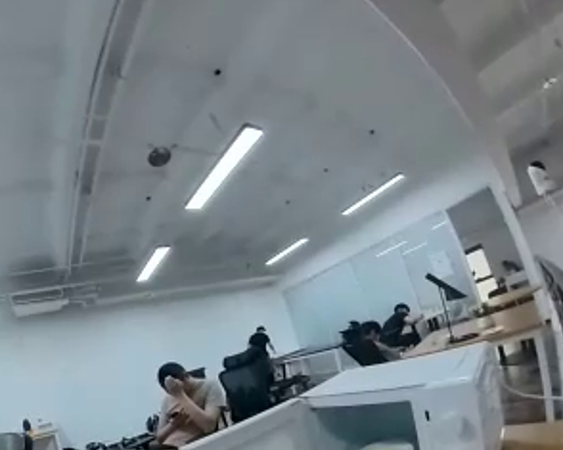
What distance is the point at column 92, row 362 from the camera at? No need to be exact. roughly 383 cm
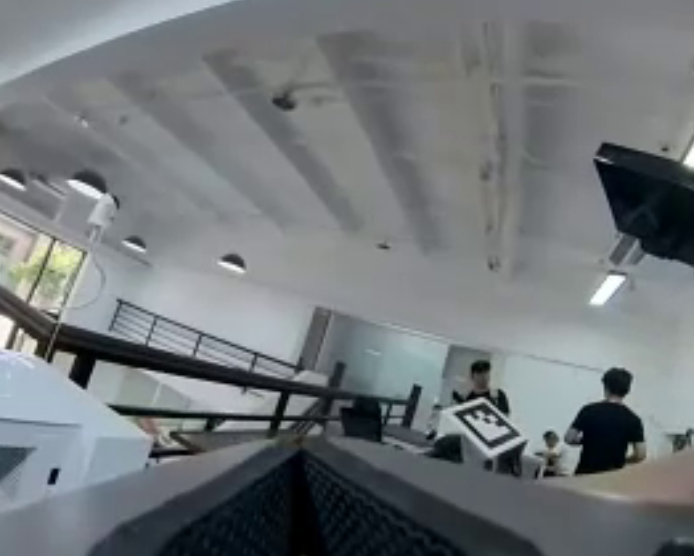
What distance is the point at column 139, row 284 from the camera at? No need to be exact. roughly 607 cm
